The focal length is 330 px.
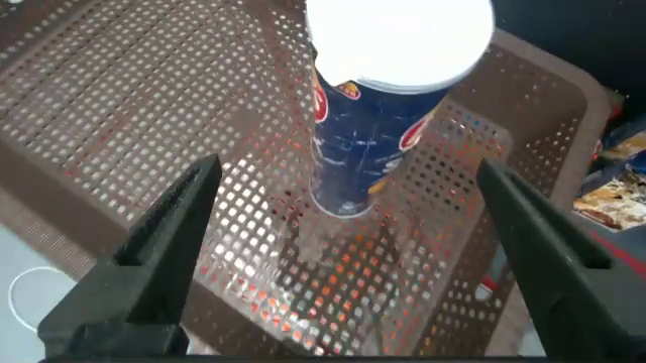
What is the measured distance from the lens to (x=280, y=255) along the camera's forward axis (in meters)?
0.28

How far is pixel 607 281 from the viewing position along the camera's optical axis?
73mm

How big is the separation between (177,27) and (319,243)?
263 mm

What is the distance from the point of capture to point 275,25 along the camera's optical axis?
34.4 cm

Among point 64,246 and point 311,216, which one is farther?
point 311,216

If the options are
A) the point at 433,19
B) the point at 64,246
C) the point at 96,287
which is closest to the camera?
the point at 96,287

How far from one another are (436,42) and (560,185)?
0.20 m

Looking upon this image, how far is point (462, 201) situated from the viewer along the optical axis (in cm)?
30.2

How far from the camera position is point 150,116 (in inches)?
12.45

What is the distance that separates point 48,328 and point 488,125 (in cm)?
34.4

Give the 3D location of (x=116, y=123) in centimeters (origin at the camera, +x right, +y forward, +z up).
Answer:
(-19.4, 31.0, 5.8)

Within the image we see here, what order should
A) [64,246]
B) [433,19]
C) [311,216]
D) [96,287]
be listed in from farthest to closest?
1. [311,216]
2. [64,246]
3. [433,19]
4. [96,287]

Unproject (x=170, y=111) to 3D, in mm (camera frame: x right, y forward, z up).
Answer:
(-147, 317, 71)

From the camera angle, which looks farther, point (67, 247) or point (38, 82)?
point (38, 82)

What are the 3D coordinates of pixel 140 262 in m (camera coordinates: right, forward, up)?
(-0.046, 0.083, -0.020)

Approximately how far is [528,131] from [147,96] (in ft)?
1.19

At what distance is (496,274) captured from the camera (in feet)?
0.79

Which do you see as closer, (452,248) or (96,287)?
(96,287)

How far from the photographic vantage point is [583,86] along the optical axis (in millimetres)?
262

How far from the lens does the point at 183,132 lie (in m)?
0.31

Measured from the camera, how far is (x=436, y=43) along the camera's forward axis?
106 millimetres

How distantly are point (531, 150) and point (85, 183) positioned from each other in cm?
39.7

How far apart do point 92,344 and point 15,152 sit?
12.71 inches
